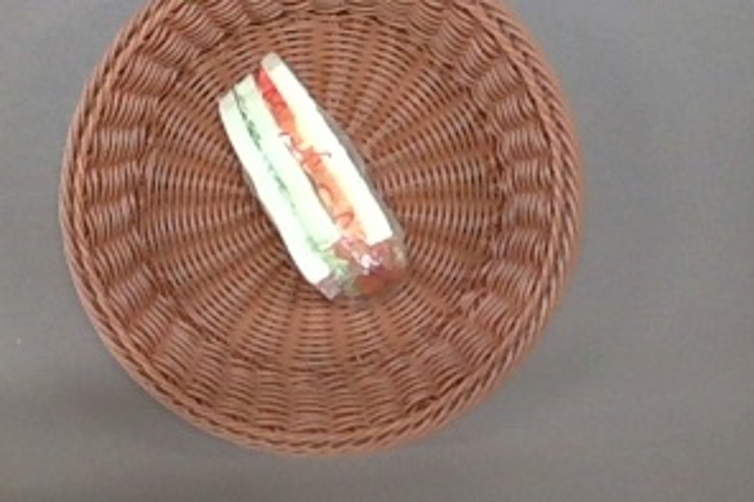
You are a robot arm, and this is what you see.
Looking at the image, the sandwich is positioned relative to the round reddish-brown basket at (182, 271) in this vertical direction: up.
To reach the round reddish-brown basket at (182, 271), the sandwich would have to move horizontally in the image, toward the left.
